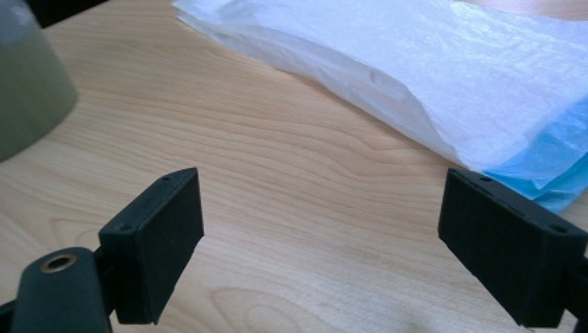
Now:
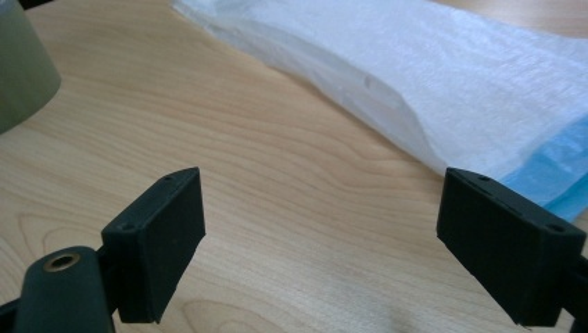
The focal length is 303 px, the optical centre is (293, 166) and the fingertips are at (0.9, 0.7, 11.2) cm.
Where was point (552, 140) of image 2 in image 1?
[557, 120]
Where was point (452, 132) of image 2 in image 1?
[458, 119]
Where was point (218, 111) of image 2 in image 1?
[230, 113]
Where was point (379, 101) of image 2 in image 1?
[385, 94]
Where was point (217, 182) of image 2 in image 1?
[233, 179]
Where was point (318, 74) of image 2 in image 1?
[324, 72]
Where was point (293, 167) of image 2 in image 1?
[306, 161]
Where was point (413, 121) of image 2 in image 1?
[420, 111]
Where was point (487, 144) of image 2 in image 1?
[493, 128]
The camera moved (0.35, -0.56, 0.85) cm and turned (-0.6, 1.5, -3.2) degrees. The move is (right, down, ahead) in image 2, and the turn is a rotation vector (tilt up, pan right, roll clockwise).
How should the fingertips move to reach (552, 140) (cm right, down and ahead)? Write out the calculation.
In image 1: (557, 120)
Lens distortion: small
Without the rotation = (557, 120) rotated by (0.6, -1.5, 3.2) degrees = (546, 132)
Parallax in y = 132 − 140 = -8 px, too small to triangulate
Estimated depth ≈ 17.4 cm
Right of the camera ≈ 15.1 cm
Down from the camera ≈ -1.5 cm
Offset = (right, down, depth) − fingertips = (15.1, -1.5, 17.4) − (0.9, 0.7, 11.2) = (14.2, -2.2, 6.2) cm
Between the fingers? no
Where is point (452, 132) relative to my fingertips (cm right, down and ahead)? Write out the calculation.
In image 1: (458, 119)
Lens distortion: small
Without the rotation = (458, 119) rotated by (0.6, -1.5, 3.2) degrees = (451, 125)
Parallax in y = 125 − 132 = -7 px, too small to triangulate
Estimated depth ≈ 19.6 cm
Right of the camera = (x − centre x) × depth / focal length = (452 − 293) × 19.6 / 303 = 10.3 cm
Down from the camera = (y − centre y) × depth / focal length = (132 − 166) × 19.6 / 303 = -2.2 cm
Offset = (right, down, depth) − fingertips = (10.3, -2.2, 19.6) − (0.9, 0.7, 11.2) = (9.4, -2.9, 8.4) cm
Between the fingers? no
